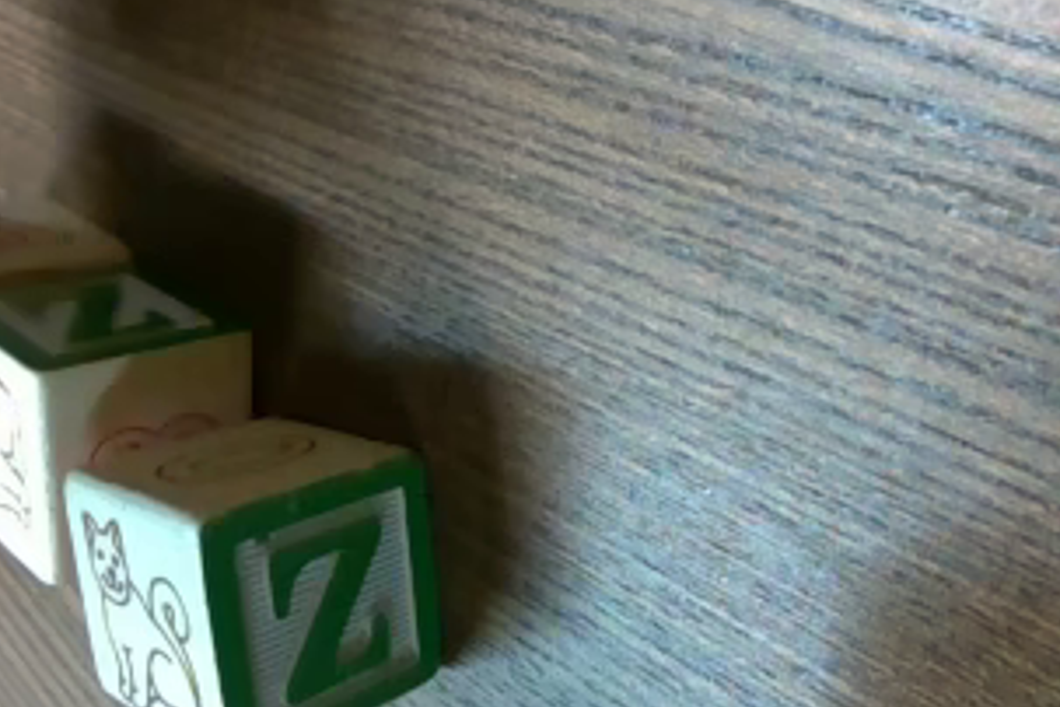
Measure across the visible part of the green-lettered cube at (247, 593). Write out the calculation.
Actual size ≈ 4.1 cm
Endpoints: (90, 623), (431, 559)
Size in pixels = √((431 - 90)² + (623 - 559)²) = 347 px
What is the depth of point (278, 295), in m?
0.15
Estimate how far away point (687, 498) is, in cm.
11.0
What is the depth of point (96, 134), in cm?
16.8
